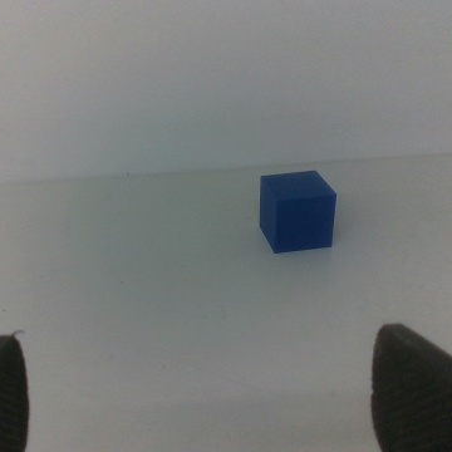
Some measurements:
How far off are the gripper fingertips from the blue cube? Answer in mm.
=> 351 mm
